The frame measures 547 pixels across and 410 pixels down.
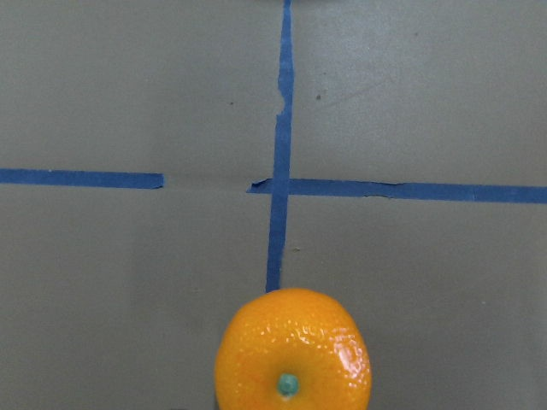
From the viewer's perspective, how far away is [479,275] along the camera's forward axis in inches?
8.72

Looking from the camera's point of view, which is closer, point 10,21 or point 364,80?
point 364,80

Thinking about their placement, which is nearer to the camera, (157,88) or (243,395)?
(243,395)

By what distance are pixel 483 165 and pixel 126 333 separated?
0.23 metres

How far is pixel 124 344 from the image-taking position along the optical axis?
8.99 inches

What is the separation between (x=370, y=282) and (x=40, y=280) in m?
0.20

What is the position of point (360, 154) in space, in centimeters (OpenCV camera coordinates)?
(5.1, -3.0, 23.8)

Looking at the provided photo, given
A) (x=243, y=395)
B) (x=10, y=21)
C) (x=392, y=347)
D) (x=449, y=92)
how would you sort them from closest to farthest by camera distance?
(x=243, y=395)
(x=392, y=347)
(x=449, y=92)
(x=10, y=21)

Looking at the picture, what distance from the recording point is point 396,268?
225mm

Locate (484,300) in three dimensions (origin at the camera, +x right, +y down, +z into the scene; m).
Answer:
(0.116, 0.054, 0.219)

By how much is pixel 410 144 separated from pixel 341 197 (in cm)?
5.3

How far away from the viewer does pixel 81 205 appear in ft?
0.80

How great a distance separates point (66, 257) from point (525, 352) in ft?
0.88

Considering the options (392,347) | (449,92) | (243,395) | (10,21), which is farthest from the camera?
(10,21)

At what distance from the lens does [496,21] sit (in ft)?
0.81

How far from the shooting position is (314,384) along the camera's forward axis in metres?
0.17

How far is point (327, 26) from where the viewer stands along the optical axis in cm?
25.3

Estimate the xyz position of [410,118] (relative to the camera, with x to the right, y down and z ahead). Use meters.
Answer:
(0.082, -0.052, 0.239)

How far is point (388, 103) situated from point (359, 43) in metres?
0.04

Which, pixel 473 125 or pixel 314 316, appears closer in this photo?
pixel 314 316

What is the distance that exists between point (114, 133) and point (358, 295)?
0.18 meters

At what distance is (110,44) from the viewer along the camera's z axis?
0.857 feet

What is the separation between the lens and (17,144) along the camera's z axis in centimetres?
25.4
